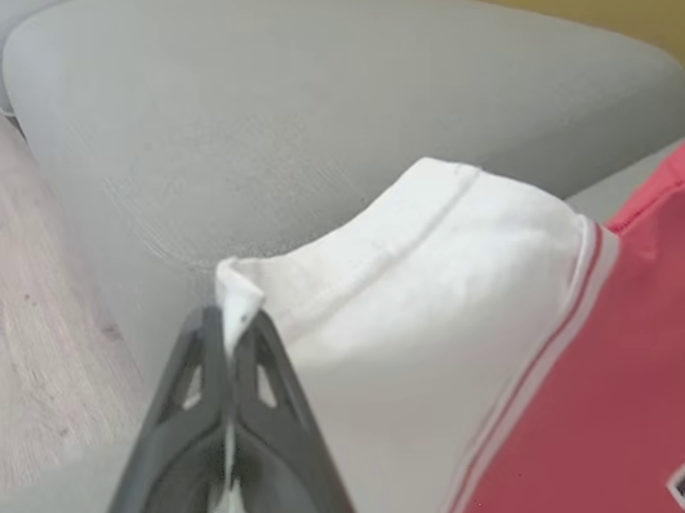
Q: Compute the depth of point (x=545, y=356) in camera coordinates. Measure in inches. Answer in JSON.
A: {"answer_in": 7.2}
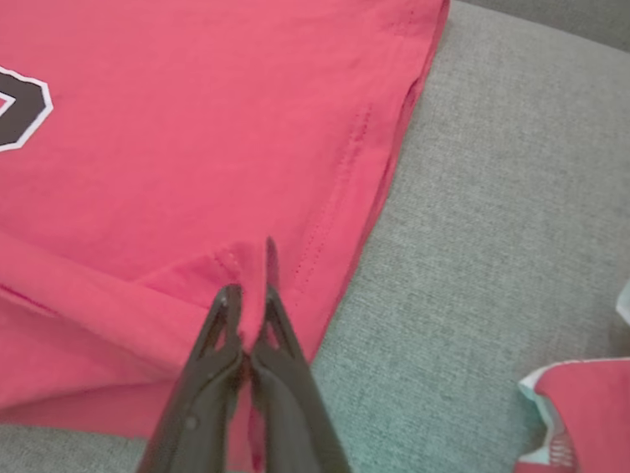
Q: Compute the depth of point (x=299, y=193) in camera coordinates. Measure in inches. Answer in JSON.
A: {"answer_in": 6.3}
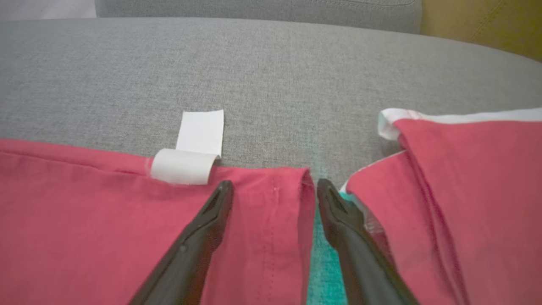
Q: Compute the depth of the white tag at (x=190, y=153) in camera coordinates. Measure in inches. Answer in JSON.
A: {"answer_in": 4.1}
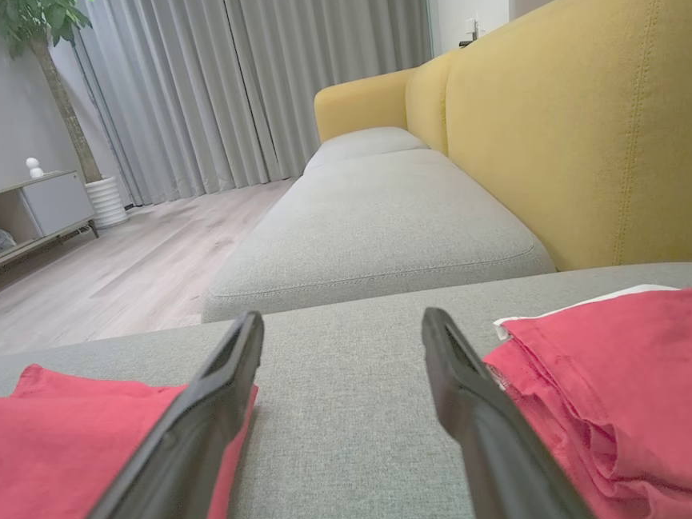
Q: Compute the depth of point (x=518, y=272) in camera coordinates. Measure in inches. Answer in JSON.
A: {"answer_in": 22.0}
